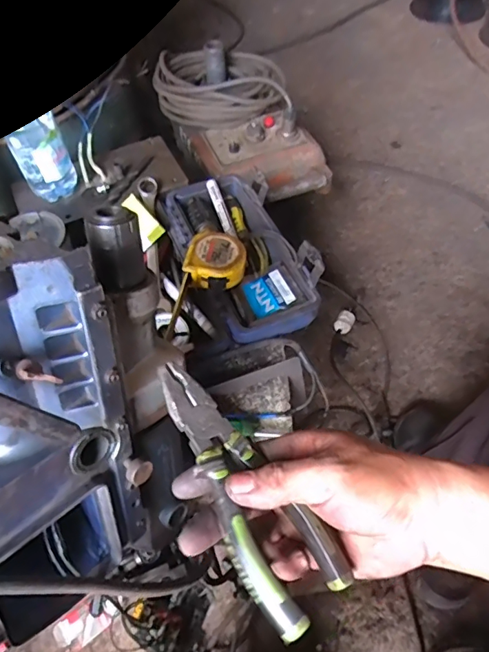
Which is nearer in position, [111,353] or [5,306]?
[5,306]

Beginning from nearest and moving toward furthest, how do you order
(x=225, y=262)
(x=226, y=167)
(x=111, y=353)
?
(x=111, y=353)
(x=225, y=262)
(x=226, y=167)

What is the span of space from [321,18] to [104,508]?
5.823 ft

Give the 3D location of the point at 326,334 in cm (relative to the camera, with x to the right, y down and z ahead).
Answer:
(16.5, 1.7, 97.7)

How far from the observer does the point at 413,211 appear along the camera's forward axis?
1152mm

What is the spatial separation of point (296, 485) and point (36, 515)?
17.3 cm

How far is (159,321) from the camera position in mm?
593

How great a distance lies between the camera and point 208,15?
1.667 m

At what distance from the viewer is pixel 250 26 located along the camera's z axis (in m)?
1.712

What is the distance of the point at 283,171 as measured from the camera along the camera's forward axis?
84.4 cm

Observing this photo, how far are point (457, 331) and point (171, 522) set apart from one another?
0.731 metres

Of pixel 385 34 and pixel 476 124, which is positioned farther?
pixel 385 34

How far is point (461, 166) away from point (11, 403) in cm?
126.2

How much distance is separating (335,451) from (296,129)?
0.704 m

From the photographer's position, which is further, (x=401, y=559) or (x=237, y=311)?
(x=237, y=311)

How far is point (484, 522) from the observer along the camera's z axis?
11.22 inches

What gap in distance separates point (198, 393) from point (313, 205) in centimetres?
93.1

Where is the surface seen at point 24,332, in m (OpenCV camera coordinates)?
(-0.129, 0.004, 0.285)

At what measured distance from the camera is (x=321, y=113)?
1368 millimetres

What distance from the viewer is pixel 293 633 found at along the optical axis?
0.872 ft

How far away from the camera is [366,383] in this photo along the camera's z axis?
925 mm

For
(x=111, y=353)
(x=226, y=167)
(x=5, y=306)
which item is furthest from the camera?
(x=226, y=167)

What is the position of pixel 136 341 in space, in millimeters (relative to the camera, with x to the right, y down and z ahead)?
(-84, 12, 379)
